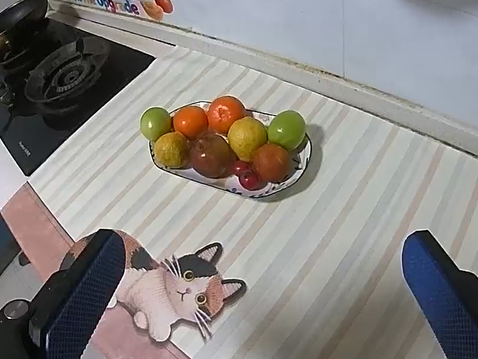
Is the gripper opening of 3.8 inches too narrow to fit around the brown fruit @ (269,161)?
no

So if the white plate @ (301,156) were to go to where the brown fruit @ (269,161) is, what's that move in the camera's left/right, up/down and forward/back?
left: 1.9 inches, down: 0.2 inches, back: 1.6 inches

